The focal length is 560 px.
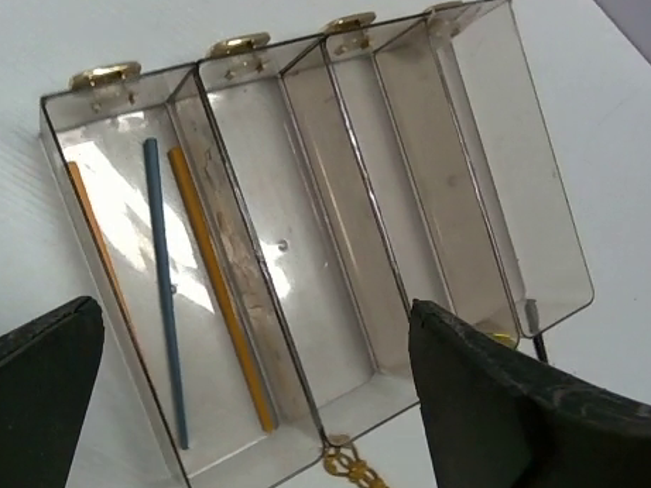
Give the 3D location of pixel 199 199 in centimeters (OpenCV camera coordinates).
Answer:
(-7.9, -2.8, 34.1)

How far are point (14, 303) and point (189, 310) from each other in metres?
0.10

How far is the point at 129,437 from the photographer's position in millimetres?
315

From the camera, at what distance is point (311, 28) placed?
39.0 centimetres

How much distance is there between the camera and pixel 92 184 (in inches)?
12.26

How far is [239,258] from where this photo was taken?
32.3 cm

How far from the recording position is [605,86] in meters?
0.54

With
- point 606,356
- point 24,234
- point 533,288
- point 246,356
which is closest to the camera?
point 24,234

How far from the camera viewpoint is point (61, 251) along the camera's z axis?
0.30 m

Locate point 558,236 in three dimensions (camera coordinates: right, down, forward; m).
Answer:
(0.171, -0.006, 0.426)

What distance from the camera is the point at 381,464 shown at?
1.301ft

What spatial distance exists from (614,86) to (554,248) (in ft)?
0.69

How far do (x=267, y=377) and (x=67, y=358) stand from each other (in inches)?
9.56

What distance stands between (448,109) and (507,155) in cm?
5.8

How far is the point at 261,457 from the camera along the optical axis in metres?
0.33

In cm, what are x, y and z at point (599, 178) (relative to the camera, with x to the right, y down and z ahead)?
(24.7, -5.9, 52.5)

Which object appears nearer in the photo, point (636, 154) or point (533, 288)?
point (533, 288)

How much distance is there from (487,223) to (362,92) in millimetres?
129

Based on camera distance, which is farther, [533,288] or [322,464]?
[533,288]

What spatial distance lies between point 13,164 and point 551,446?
0.31m

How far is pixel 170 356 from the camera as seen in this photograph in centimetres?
32.7

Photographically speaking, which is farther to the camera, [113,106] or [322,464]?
[322,464]

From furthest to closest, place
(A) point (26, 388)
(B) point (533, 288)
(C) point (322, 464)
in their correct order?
(B) point (533, 288)
(C) point (322, 464)
(A) point (26, 388)
